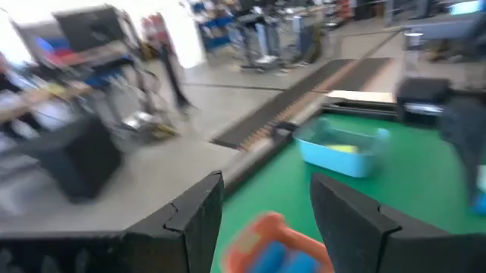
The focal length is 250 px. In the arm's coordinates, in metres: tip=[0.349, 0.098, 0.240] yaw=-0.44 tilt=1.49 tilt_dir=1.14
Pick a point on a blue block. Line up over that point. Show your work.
Blue block: at (276, 246)
Spot straight below the gripper: below the picture
Gap right in the picture ≈ -0.001 m
Gap up in the picture ≈ 0.140 m
Picture right, in the arm's axes = (cos(yaw), sin(yaw)) = (cos(-0.44), sin(-0.44)) = (0.905, -0.426)
Picture up, in the arm's axes = (-sin(yaw), cos(yaw)) = (0.426, 0.905)
Move = gap right × picture right + gap up × picture up = -0.001 × (0.905, -0.426) + 0.140 × (0.426, 0.905) = (0.059, 0.127) m
New position = tip + move = (0.349, 0.098) + (0.059, 0.127) = (0.408, 0.225) m
Length of the move = √(0.059² + 0.127²) = 0.140 m
Already lined up (within 0.02 m)? 0.140 ≥ 0.02, so no
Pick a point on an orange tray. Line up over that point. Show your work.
Orange tray: at (269, 230)
Spot straight below the gripper: below the picture
Gap right in the picture ≈ -0.006 m
Gap up in the picture ≈ 0.162 m
Picture right, in the arm's axes = (cos(yaw), sin(yaw)) = (cos(-0.44), sin(-0.44)) = (0.905, -0.426)
Picture up, in the arm's axes = (-sin(yaw), cos(yaw)) = (0.426, 0.905)
Move = gap right × picture right + gap up × picture up = -0.006 × (0.905, -0.426) + 0.162 × (0.426, 0.905) = (0.064, 0.149) m
New position = tip + move = (0.349, 0.098) + (0.064, 0.149) = (0.413, 0.247) m
Length of the move = √(0.064² + 0.149²) = 0.162 m
Already lined up (within 0.02 m)? 0.162 ≥ 0.02, so no
